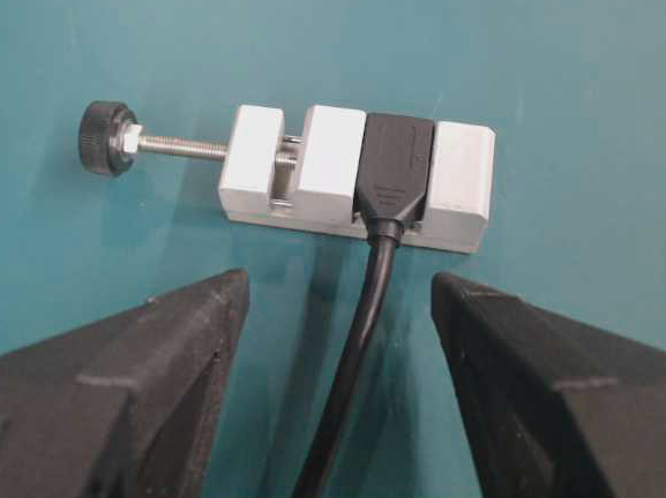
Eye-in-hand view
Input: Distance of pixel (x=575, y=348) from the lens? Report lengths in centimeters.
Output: 9
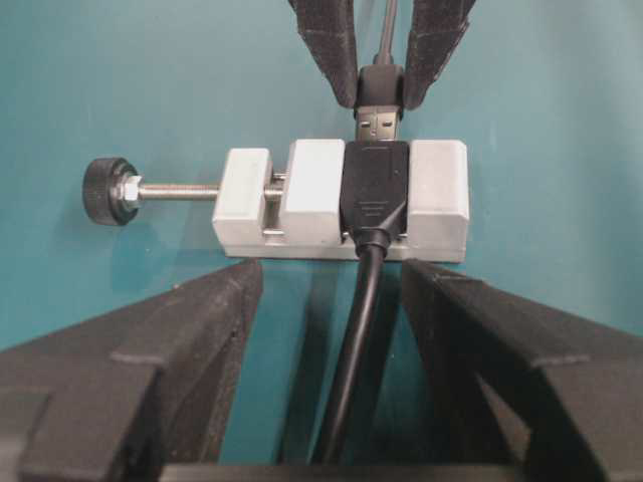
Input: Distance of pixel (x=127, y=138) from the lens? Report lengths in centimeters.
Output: 21
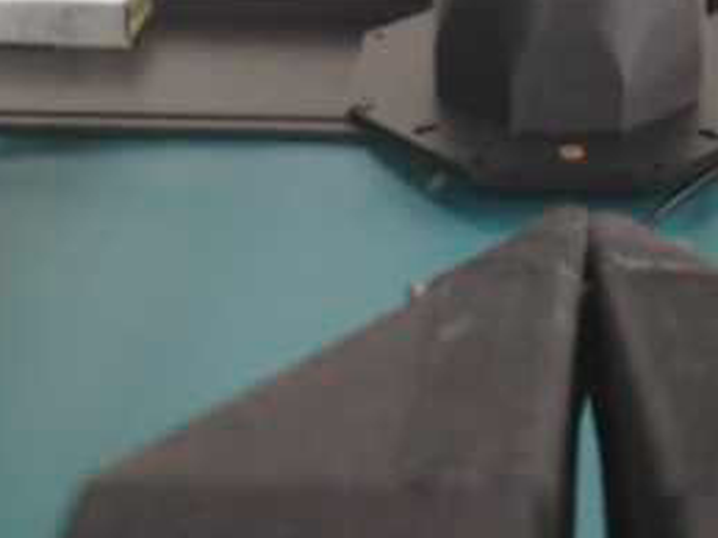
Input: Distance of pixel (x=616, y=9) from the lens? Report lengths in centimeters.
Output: 74
